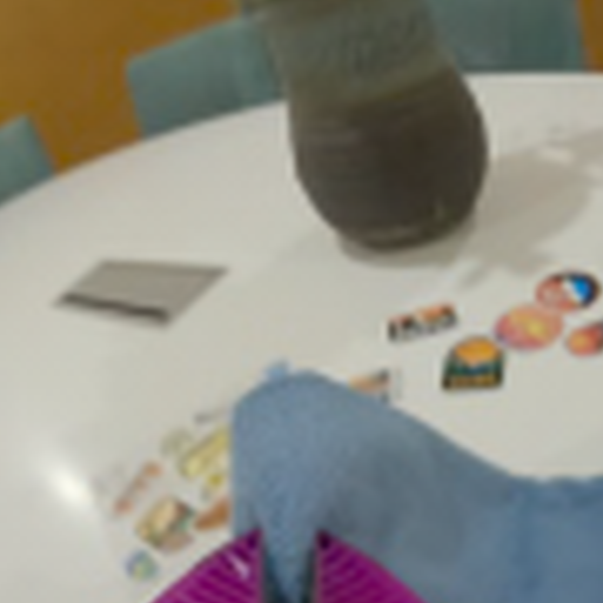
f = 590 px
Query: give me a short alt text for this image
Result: Purple gripper jaws at a blue cloth on a white table with stickers and a dark vase-like container.
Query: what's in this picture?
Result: A blurry wrist-cam view of a white table with a blue cloth at purple gripper jaws, colorful stickers, a flat grey item and a dark rounded vessel, with teal chairs behind.
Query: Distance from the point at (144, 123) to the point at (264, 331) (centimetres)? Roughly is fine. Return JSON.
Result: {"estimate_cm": 146}
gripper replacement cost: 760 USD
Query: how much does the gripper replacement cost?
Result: 760 USD
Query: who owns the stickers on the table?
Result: Can't tell from the photo who owns them.
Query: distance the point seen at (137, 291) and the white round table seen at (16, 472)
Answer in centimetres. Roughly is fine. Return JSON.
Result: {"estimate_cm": 30}
